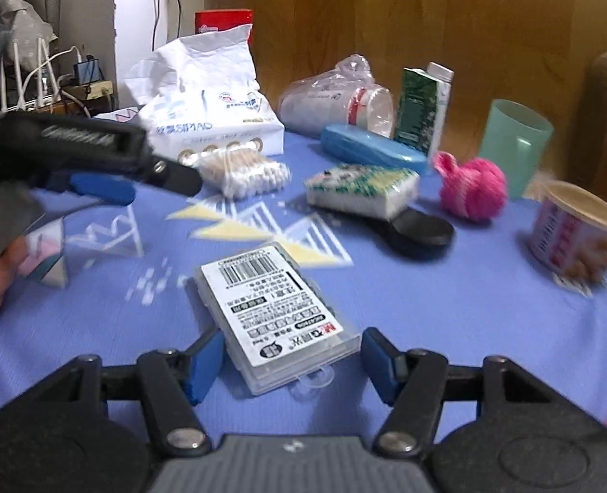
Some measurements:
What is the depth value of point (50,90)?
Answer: 629 millimetres
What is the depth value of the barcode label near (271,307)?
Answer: 145 millimetres
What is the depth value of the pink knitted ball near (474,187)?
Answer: 272 millimetres
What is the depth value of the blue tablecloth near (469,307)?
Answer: 192 millimetres
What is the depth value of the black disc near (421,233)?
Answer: 233 millimetres
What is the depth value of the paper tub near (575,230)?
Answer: 209 millimetres
